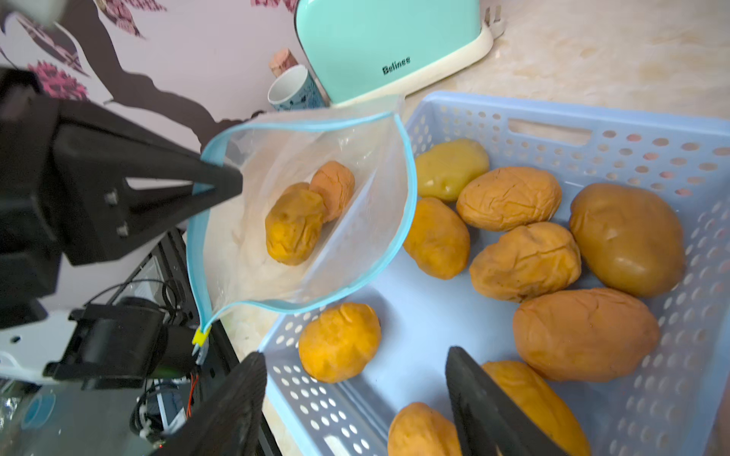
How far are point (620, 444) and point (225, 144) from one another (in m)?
0.31

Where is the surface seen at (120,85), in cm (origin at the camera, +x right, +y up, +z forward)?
(-41.0, 21.7, 44.4)

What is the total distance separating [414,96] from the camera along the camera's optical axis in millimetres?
430

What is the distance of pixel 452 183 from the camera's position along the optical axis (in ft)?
0.93

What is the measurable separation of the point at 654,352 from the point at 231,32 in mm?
712

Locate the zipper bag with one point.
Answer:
(355, 244)

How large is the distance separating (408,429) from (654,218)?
0.23 metres

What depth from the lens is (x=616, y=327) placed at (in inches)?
6.77

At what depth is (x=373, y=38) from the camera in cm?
36.2

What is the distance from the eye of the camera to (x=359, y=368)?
0.25 m

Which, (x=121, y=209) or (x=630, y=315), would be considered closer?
(x=121, y=209)

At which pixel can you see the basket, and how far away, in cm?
[652,158], 20.2 cm

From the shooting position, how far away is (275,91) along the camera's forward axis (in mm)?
442

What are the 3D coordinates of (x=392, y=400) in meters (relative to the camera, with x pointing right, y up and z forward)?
(0.036, -0.168, 0.254)

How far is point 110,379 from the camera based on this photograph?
271 mm

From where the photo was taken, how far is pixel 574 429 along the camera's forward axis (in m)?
0.16

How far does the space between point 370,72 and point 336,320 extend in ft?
1.13

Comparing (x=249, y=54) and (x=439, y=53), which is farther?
(x=249, y=54)

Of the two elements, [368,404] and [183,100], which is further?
[183,100]
